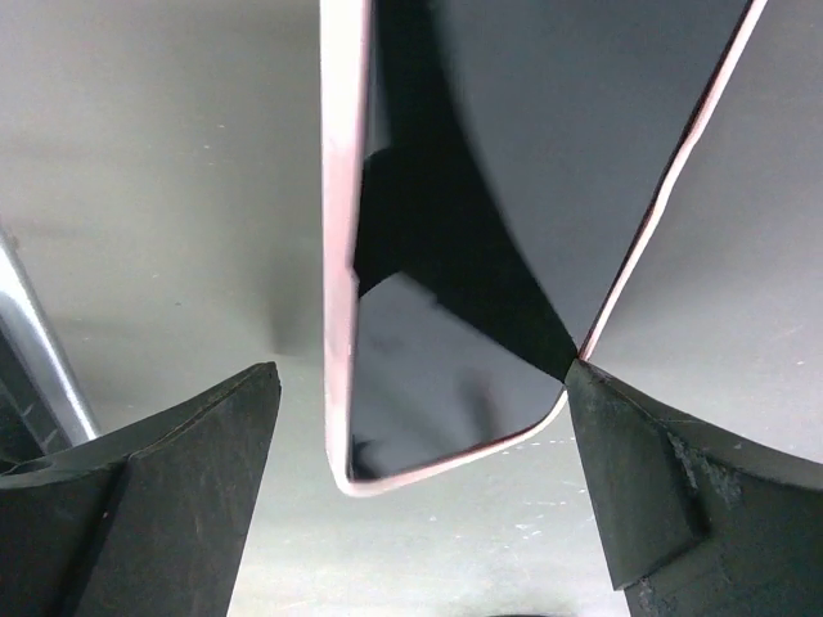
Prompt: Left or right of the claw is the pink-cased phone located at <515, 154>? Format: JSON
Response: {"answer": "right"}

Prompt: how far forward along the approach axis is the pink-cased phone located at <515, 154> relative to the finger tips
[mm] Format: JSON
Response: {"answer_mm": 15}

